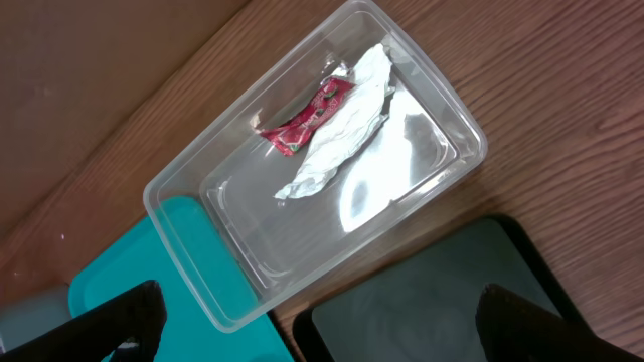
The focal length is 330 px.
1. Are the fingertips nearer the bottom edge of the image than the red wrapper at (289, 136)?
Yes.
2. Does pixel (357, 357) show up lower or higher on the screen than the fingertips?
Lower.
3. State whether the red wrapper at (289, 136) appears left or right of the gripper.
Left.
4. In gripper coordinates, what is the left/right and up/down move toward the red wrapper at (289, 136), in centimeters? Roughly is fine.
Left 4 cm; down 4 cm.
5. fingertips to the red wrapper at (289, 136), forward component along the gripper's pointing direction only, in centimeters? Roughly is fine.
31 cm.
